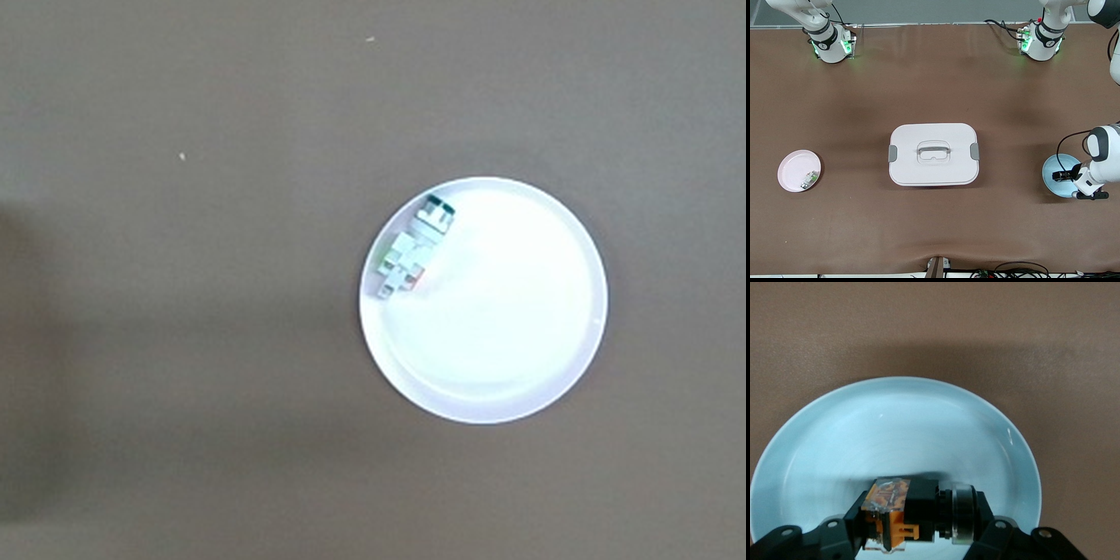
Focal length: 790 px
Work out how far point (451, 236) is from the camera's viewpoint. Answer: Estimated at 596 mm.
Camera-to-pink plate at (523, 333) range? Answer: That's 595 mm.
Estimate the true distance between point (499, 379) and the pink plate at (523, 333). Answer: That's roughly 41 mm.
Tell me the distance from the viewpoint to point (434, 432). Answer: Estimated at 609 mm.
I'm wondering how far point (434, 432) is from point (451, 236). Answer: 152 mm or so.
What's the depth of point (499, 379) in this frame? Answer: Depth: 600 mm.
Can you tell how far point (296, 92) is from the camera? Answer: 604 mm from the camera.
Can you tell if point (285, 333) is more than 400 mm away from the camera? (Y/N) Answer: Y
